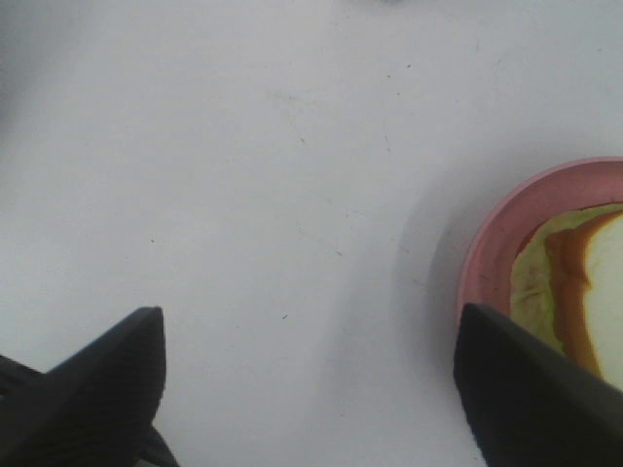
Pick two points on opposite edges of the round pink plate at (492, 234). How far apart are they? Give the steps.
Real size ≈ 13.2 cm
Edges: (456, 306), (606, 158)
Apparent size = √((606 - 456)² + (306 - 158)²) = 211 px
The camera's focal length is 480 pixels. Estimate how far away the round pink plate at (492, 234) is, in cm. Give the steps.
Distance from the camera = focal length · real size / apparent size = 480 · 13.2 / 211 = 30.0 cm
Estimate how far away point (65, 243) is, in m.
0.322
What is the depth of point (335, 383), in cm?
30.6
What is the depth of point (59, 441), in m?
0.071
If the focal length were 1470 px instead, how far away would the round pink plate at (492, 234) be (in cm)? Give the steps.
Distance from the camera = focal length · real size / apparent size = 1470 · 13.2 / 211 = 92.0 cm
